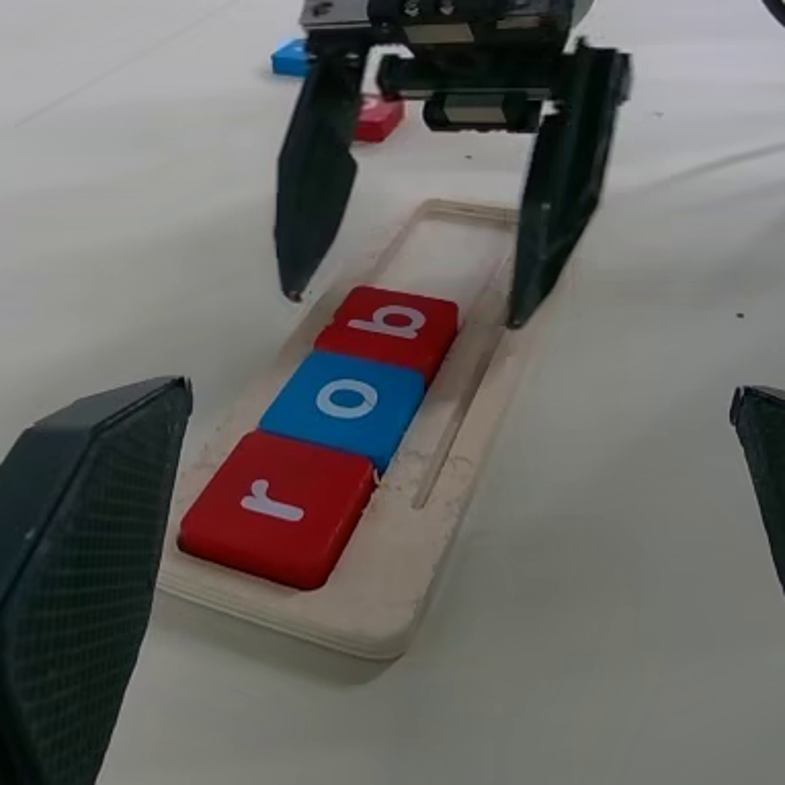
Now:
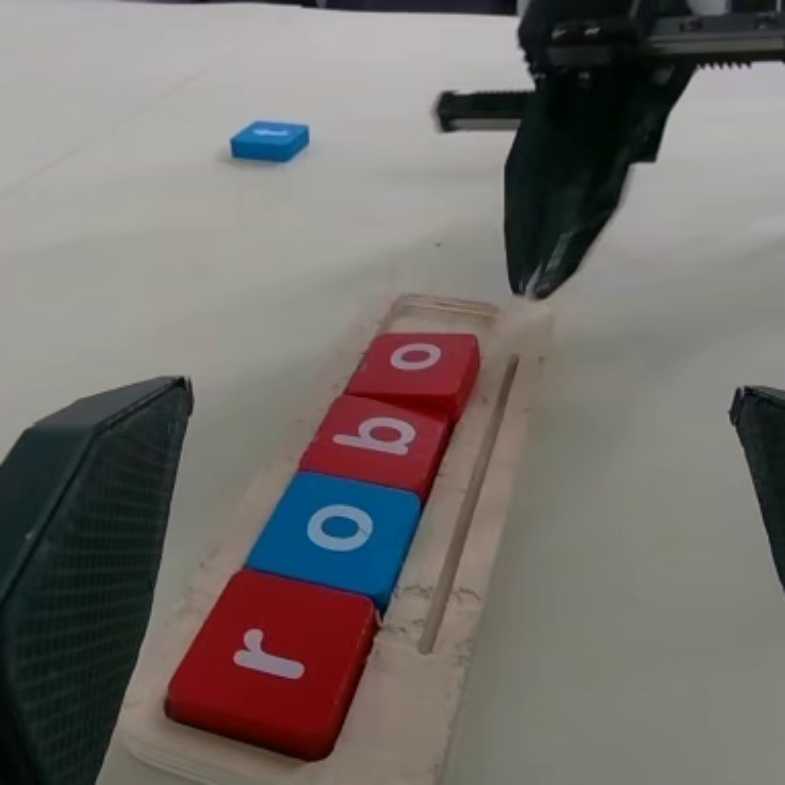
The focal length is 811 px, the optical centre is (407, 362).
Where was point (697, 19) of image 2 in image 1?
moved
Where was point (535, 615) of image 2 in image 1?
[528, 487]
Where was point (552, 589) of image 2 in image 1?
[546, 465]
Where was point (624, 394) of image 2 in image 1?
[636, 296]
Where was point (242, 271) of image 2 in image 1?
hidden
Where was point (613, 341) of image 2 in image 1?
[631, 248]
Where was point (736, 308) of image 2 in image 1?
[760, 221]
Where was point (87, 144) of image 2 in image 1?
[132, 59]
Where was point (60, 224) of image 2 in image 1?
[104, 132]
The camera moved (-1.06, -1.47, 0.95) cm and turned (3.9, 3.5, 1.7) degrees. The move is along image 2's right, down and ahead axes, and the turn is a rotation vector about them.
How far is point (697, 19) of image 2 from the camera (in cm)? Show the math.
In image 1: it moved, so can't triangulate
Estimated depth: about 22.8 cm
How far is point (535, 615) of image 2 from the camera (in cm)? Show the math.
In image 1: (528, 487)
Lens distortion: small
Corrected for the turn = (528, 487) rotated by (-3.9, -3.5, -1.7) degrees = (483, 540)
Disparity in y = 540 - 615 = -75 px
Pixels from centre = 540 - 362 = 178 px
Depth = (focal length * move down - pixels from centre * move ahead) / disparity = (811 * (-1.47) - 178 * 0.95) / (-75) = (-1192.17 - 169.1) / (-75) = -1361.27 / (-75) = 18.2 cm
